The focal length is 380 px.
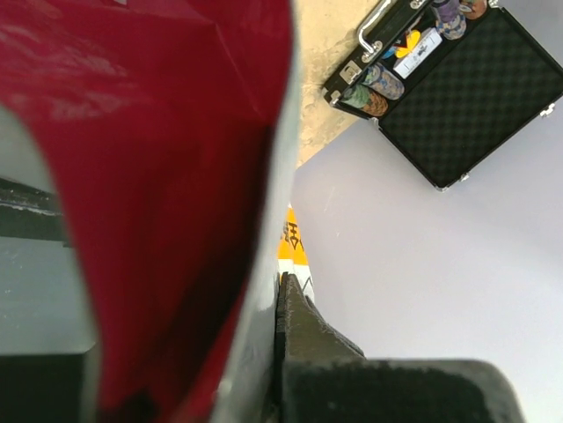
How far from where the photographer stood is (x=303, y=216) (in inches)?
34.09

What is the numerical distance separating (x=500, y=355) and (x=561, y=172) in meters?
0.389

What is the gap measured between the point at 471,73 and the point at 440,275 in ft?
1.322

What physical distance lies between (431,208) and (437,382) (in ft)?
2.693

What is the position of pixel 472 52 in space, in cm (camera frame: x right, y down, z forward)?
(35.7, -29.6, 68.5)

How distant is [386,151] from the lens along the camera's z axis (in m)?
0.827

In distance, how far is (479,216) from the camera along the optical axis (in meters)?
0.764

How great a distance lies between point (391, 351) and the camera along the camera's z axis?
2.588 ft

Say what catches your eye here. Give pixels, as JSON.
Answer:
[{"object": "red bag wall", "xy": [168, 176]}]

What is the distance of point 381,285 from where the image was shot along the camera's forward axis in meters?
0.807

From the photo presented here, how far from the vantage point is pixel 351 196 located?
0.840 meters

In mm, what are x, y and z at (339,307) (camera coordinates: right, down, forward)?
(128, 210, 827)

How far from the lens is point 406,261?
0.796 m

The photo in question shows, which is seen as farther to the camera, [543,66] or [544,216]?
[544,216]

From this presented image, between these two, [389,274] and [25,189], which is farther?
[389,274]

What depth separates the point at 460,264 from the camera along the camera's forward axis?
2.514ft

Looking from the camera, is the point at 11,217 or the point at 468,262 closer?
the point at 11,217

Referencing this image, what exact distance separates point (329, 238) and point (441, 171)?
27.5 cm
